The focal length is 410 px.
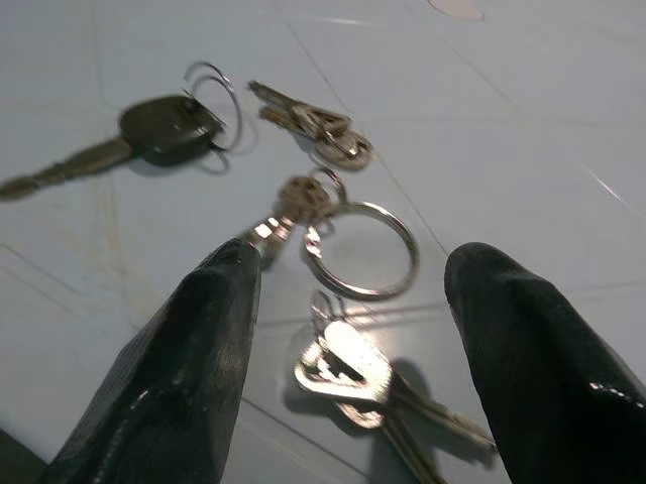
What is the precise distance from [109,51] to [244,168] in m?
0.102

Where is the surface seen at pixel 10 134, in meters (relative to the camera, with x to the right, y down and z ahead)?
(-0.114, -0.037, 0.149)

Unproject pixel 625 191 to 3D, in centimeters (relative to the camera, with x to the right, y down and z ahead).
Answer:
(14.7, -2.2, 20.2)

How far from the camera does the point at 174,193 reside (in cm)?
14.5

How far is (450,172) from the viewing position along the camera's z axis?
183mm

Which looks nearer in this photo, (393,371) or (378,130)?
(393,371)

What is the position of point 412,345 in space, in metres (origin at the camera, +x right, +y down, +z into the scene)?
(0.026, 0.032, 0.123)

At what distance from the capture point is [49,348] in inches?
4.09

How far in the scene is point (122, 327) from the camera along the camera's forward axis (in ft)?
0.363

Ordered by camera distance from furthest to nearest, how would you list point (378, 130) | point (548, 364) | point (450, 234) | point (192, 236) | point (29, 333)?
point (378, 130) → point (450, 234) → point (192, 236) → point (29, 333) → point (548, 364)

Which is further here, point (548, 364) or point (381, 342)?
point (381, 342)

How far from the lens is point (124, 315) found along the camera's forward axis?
0.113 meters

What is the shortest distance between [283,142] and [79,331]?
103mm

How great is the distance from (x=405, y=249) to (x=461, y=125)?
99 millimetres

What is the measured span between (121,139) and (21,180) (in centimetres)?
3.5

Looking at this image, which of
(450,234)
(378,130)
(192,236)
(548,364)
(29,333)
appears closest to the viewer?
(548,364)

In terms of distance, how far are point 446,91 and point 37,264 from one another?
0.213 m

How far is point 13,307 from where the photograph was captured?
0.109 metres

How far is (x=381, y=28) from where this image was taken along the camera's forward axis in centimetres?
27.8

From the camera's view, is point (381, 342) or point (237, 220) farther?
point (237, 220)

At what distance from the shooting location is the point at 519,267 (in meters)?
0.085

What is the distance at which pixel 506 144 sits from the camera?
0.209m

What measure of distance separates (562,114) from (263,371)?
235mm
